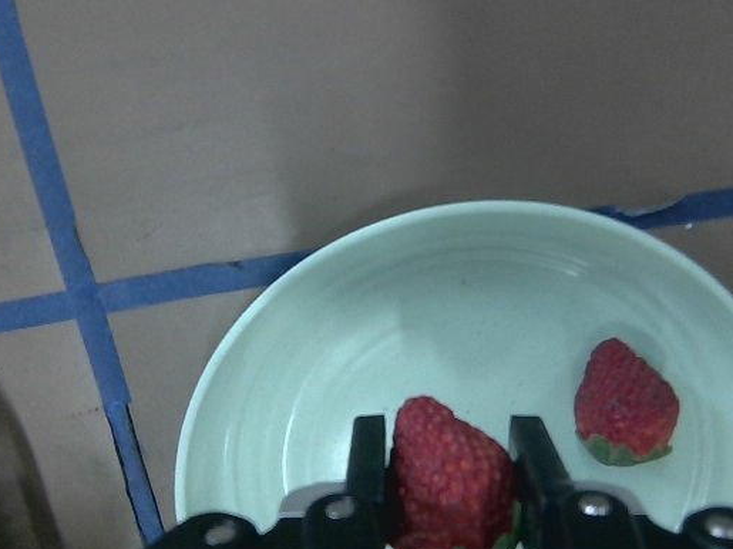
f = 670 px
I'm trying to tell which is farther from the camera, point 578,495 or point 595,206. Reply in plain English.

Point 595,206, it's more distant.

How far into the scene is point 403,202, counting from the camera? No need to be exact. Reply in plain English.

Roughly 21 cm.

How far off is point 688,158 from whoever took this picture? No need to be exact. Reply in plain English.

Approximately 20 cm.

